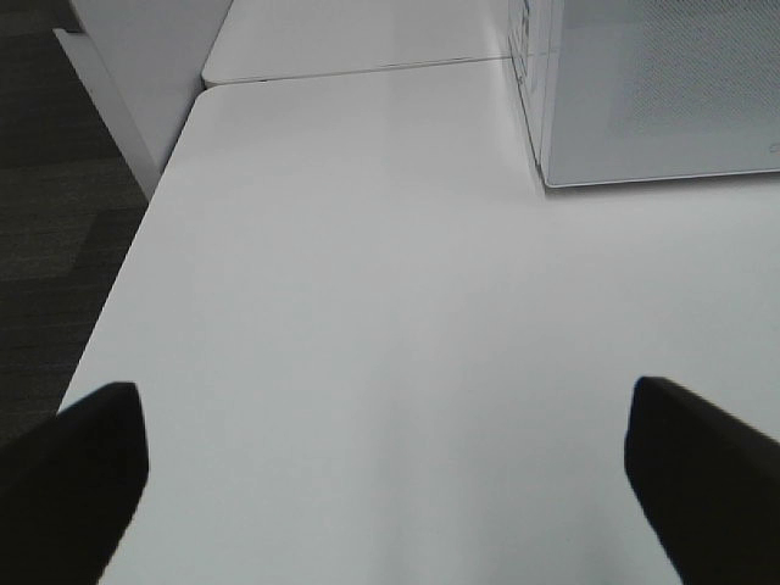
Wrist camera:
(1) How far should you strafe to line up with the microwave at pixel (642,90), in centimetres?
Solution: 18.9 cm right, more or less.
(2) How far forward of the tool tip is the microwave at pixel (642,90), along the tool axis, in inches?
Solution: Around 13.8 in to go.
